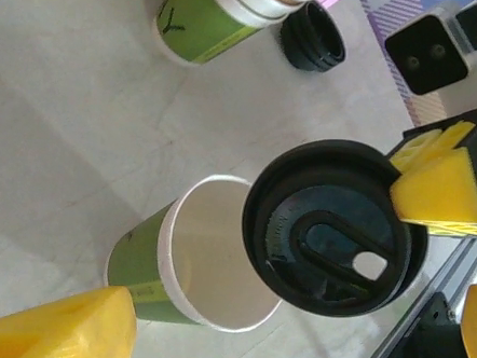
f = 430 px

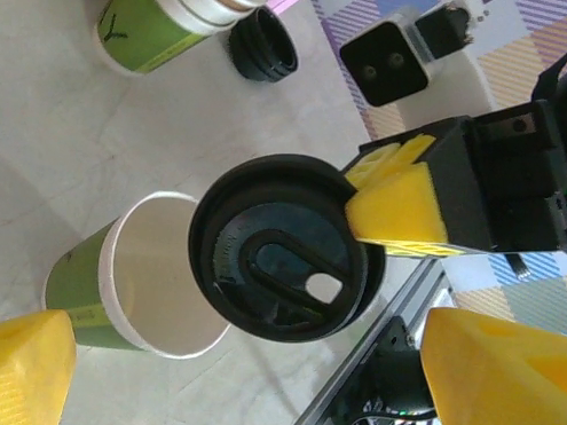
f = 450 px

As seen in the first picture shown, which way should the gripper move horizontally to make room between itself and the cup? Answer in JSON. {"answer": "right"}
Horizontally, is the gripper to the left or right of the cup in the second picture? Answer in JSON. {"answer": "right"}
